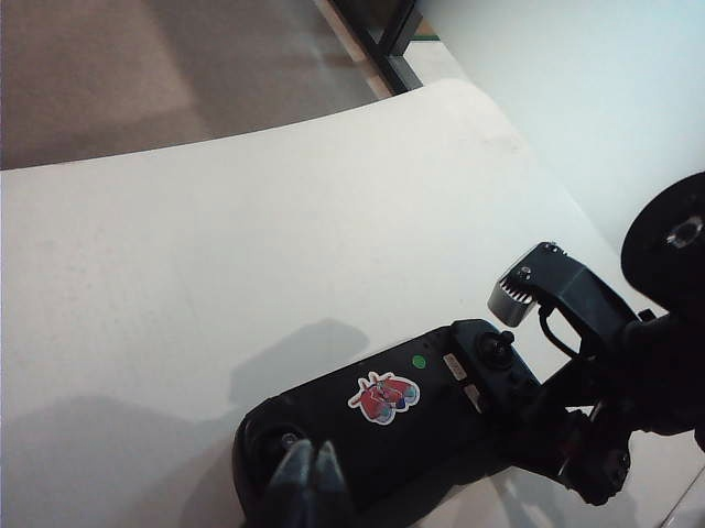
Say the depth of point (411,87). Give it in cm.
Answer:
173.3 cm
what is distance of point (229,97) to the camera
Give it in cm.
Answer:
145.9 cm
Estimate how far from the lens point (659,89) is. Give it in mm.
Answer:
1124 mm
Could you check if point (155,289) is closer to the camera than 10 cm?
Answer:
no
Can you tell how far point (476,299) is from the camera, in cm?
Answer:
43.3 cm
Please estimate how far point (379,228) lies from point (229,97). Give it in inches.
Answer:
47.0 in
